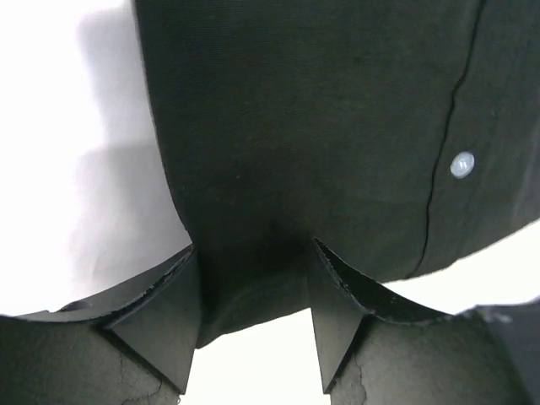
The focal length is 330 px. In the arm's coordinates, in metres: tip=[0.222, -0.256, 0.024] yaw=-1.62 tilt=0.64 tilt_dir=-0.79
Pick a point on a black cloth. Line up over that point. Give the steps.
Black cloth: at (317, 118)
Where the gripper would land: (253, 240)
Error right in the image ≈ 0.029 m
Error up in the image ≈ 0.054 m
Image right, in the arm's axes = (cos(yaw), sin(yaw)) = (cos(-1.62), sin(-1.62)) = (-0.049, -0.999)
Image up, in the arm's axes = (-sin(yaw), cos(yaw)) = (0.999, -0.049)
Move = error right * image right + error up * image up = 0.029 * (-0.049, -0.999) + 0.054 * (0.999, -0.049) = (0.053, -0.032) m
New position = tip + move = (0.222, -0.256) + (0.053, -0.032) = (0.275, -0.288) m
Distance to move = sqrt(0.053^2 + (-0.032)^2) = 0.062 m
Already lined up (within 0.02 m)? 0.062 >= 0.02, so no
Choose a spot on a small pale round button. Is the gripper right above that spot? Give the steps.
Small pale round button: at (461, 166)
Where the gripper would land: (253, 240)
Error right in the image ≈ 0.134 m
Error up in the image ≈ 0.018 m
Image right, in the arm's axes = (cos(yaw), sin(yaw)) = (cos(-1.62), sin(-1.62)) = (-0.049, -0.999)
Image up, in the arm's axes = (-sin(yaw), cos(yaw)) = (0.999, -0.049)
Move = error right * image right + error up * image up = 0.134 * (-0.049, -0.999) + 0.018 * (0.999, -0.049) = (0.011, -0.135) m
New position = tip + move = (0.222, -0.256) + (0.011, -0.135) = (0.233, -0.391) m
Distance to move = sqrt(0.011^2 + (-0.135)^2) = 0.135 m
Lined up (within 0.02 m)? 0.135 >= 0.02, so no
